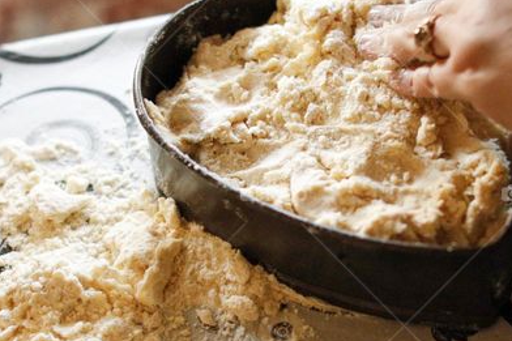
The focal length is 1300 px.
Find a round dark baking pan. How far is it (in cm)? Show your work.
Pixel: (299, 237)
Opposite edges: (170, 17), (472, 327)
Size in the image = √((472 - 170)² + (327 - 17)²) = 433 px
Physical size ≈ 24.0 cm
Depth = focal length × physical size / size in the image = 1300 × 24.0 / 433 = 72.1 cm
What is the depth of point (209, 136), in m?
0.771
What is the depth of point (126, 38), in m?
0.935
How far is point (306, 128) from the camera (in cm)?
77.0
